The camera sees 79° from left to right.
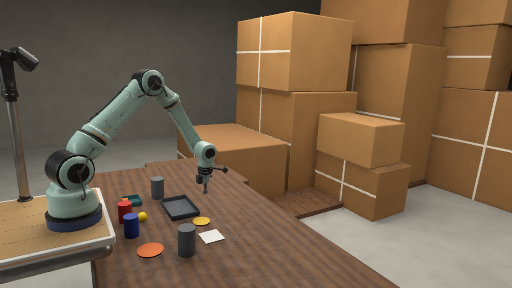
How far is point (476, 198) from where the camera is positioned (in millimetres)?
3897

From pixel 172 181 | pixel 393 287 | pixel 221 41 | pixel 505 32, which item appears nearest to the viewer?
pixel 393 287

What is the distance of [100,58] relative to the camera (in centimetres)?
553.4

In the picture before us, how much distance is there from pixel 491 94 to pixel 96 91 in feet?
19.575

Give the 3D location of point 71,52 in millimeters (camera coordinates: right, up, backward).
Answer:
(-3121, 1548, -5288)

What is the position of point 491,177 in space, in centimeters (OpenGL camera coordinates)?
(281.6, -40.1, -373.8)

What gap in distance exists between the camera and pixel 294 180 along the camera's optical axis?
3781mm

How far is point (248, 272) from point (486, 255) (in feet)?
8.693

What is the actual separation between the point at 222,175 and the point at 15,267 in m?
1.300

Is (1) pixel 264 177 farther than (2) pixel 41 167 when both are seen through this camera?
No

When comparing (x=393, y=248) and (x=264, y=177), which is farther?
(x=264, y=177)

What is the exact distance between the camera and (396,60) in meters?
3.803

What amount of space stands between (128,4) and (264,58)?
328.3 cm

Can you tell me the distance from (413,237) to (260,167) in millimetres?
1633

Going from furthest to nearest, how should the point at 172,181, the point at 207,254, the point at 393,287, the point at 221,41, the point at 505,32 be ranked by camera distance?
the point at 221,41 > the point at 505,32 > the point at 172,181 > the point at 207,254 > the point at 393,287

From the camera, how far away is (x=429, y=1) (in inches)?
146.71

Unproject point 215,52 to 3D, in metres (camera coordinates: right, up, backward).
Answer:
(-0.859, 1.941, -6.631)

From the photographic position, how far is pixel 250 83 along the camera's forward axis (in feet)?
13.634

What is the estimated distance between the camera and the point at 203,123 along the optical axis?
22.500ft

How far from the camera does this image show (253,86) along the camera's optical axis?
161.55 inches

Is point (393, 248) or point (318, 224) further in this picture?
point (318, 224)

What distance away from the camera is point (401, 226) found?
318.0 cm

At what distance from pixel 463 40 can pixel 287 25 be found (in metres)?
2.286
